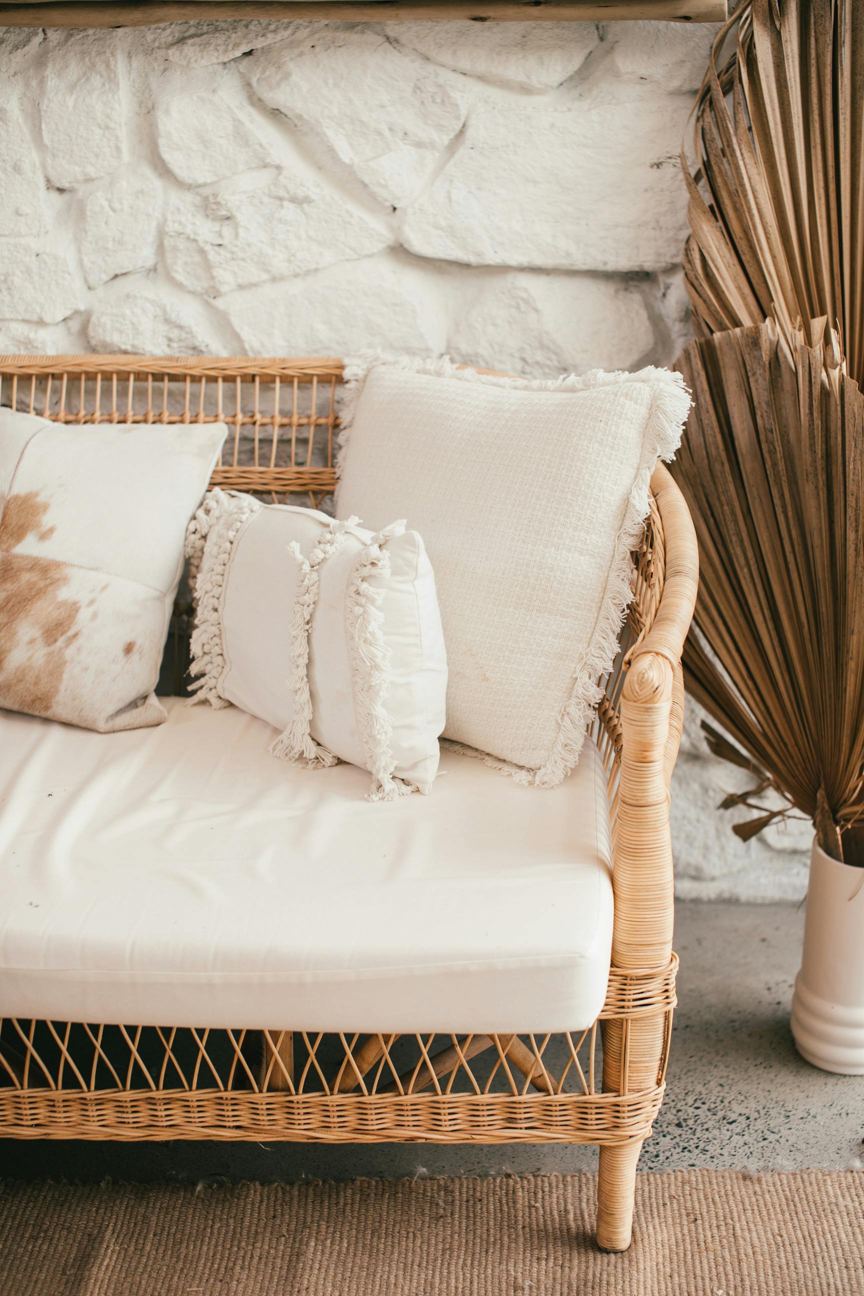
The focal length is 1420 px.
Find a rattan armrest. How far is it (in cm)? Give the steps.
Position in the image: (652, 749)
Edges: (636, 967), (671, 477)
Size in the image = √((671 - 636)² + (967 - 477)²) = 491 px
Real size ≈ 50.1 cm
Depth = focal length · real size / size in the image = 1420 · 50.1 / 491 = 144.9 cm
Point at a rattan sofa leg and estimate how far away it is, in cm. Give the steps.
Position in the image: (617, 1195)
Edges: (612, 1249), (621, 1143)
Size in the image = √((621 - 612)² + (1249 - 1143)²) = 106 px
Real size ≈ 11.6 cm
Depth = focal length · real size / size in the image = 1420 · 11.6 / 106 = 155.4 cm
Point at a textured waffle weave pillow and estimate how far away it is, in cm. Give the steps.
Position in the image: (514, 530)
Edges: (487, 375), (557, 779)
Size in the image = √((557 - 487)² + (779 - 375)²) = 410 px
Real size ≈ 48.6 cm
Depth = focal length · real size / size in the image = 1420 · 48.6 / 410 = 168.3 cm
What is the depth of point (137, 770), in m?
1.706
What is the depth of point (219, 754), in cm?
174.5
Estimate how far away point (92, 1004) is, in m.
1.428
